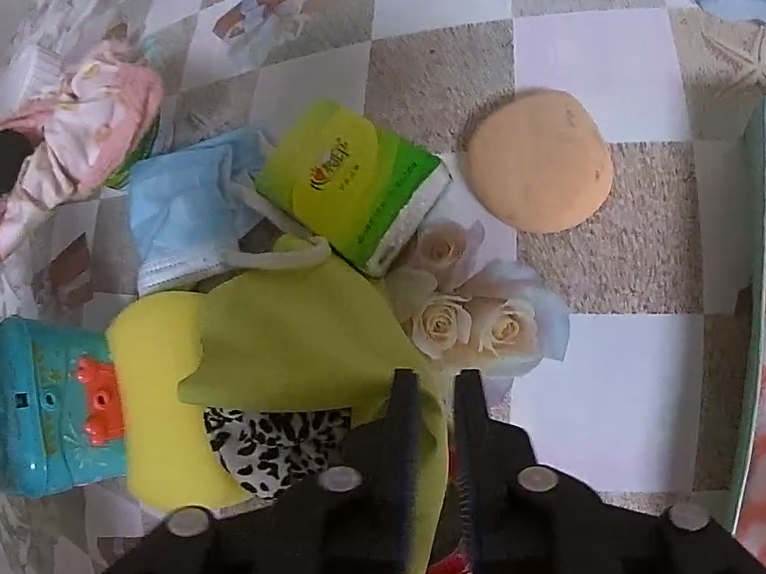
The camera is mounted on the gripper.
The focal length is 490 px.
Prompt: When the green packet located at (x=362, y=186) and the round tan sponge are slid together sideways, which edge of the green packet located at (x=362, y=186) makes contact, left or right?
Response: right

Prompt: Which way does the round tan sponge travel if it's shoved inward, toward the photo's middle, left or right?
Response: left

